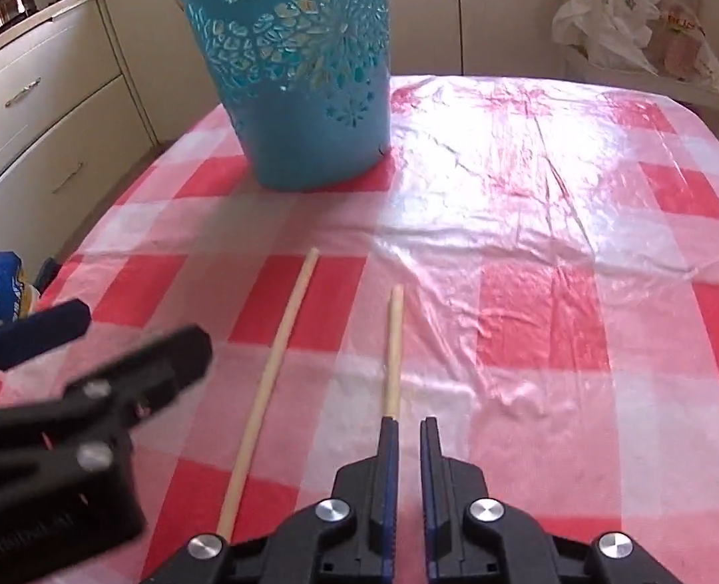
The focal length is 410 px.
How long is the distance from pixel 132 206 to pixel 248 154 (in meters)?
0.119

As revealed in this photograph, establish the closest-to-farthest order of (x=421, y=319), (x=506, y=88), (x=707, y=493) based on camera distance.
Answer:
(x=707, y=493)
(x=421, y=319)
(x=506, y=88)

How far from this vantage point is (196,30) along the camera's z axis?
17.8cm

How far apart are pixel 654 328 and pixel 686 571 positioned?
0.101 m

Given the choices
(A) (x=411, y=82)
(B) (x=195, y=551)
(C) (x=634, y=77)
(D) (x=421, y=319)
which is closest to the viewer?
(B) (x=195, y=551)

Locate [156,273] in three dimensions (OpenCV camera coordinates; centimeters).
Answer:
(-12.2, -1.3, 22.4)

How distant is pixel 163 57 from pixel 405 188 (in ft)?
4.228

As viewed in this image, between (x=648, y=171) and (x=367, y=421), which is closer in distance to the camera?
(x=367, y=421)

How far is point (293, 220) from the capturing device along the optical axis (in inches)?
9.15

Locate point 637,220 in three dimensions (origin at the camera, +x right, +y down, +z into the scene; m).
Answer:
(0.149, -0.043, 0.184)

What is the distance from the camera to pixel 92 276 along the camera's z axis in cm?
23.8

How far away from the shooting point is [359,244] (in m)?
0.207

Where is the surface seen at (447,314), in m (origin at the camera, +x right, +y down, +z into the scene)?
(0.036, 0.009, 0.167)

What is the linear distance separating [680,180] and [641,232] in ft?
0.258

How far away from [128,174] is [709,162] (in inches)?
61.00

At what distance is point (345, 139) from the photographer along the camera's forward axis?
23.0 centimetres

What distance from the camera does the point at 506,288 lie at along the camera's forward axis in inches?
6.74

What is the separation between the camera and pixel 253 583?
0.061 m

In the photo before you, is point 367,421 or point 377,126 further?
point 377,126

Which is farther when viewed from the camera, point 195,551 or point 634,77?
point 634,77

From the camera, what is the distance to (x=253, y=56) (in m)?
0.179

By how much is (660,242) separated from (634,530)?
14.9cm

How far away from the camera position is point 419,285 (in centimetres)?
18.1
